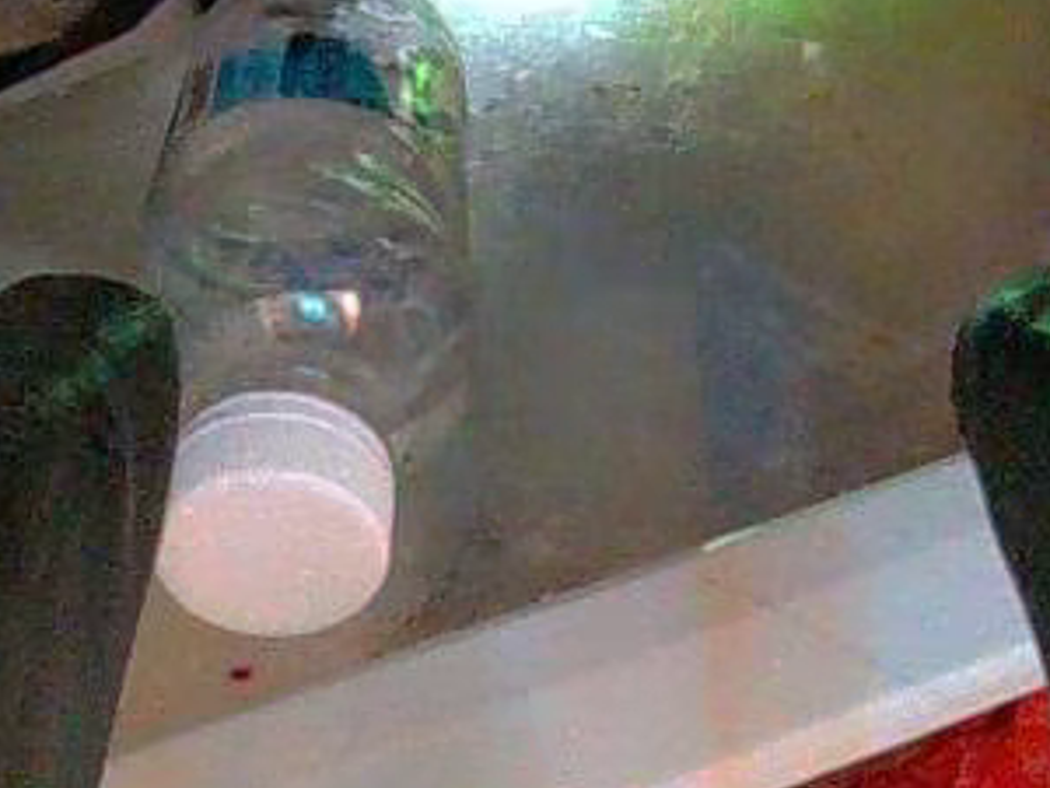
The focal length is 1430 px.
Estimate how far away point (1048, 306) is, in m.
0.093
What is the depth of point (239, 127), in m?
0.225
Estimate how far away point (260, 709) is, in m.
0.166
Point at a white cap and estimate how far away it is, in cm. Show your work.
Pixel: (281, 492)
Opposite edges: (260, 635), (300, 397)
Apparent size = sqrt((300 - 260)**2 + (635 - 397)**2) = 241 px
Actual size ~ 3.2 cm
Depth = focal length * actual size / apparent size = 1430 * 3.2 / 241 = 19.0 cm
